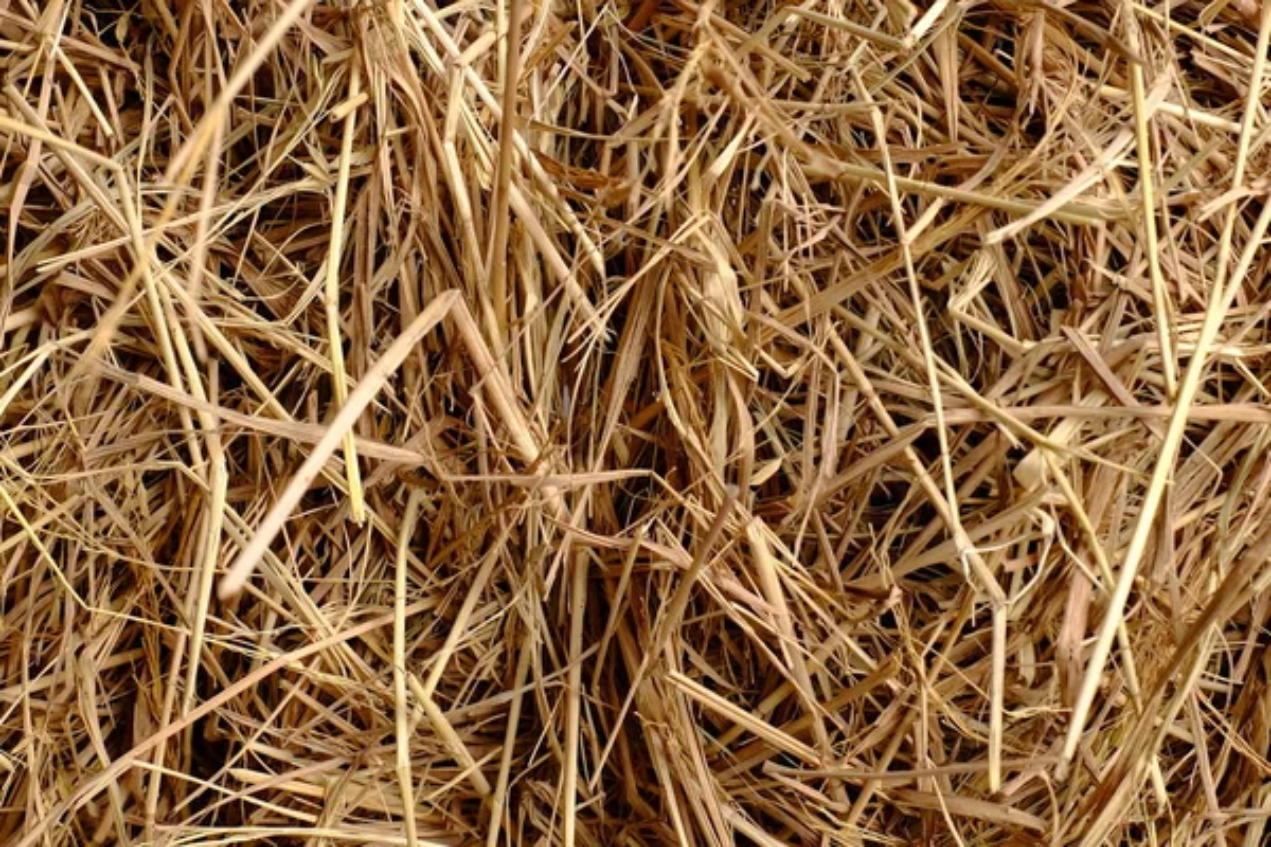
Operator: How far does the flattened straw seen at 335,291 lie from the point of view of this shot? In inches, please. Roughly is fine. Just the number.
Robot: 26
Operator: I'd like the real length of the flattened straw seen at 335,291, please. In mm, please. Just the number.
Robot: 150
